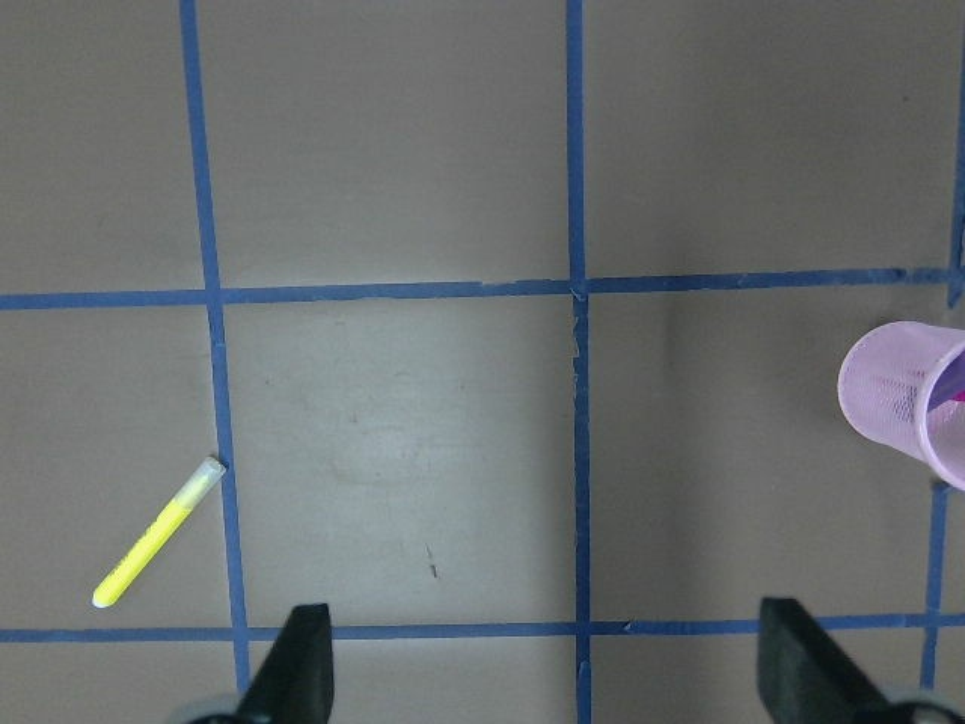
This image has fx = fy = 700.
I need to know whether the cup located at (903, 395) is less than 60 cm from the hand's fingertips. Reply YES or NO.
YES

